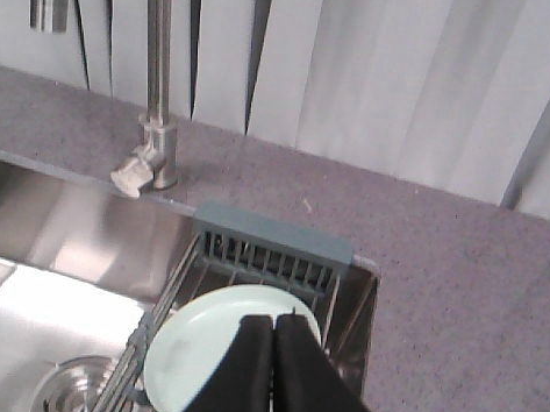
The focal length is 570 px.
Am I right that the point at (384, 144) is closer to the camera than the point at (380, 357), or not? no
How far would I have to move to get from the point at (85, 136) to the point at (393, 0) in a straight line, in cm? 41.7cm
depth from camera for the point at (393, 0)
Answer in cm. 64.2cm
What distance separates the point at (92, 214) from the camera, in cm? 73.3cm
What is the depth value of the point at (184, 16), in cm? 72.2cm
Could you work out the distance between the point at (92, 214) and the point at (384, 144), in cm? 38.8cm
